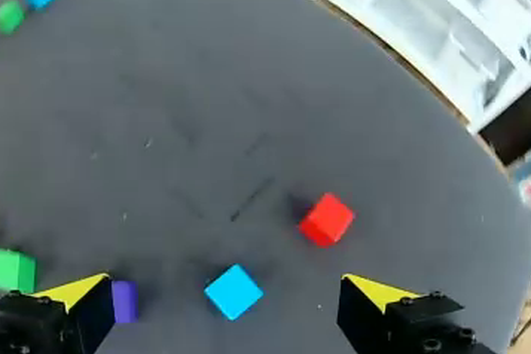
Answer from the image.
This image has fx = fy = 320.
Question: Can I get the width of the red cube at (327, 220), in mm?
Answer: 38 millimeters.

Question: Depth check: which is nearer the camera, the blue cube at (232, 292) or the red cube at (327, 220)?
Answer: The blue cube.

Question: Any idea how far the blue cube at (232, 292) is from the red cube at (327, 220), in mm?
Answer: 93 millimeters.

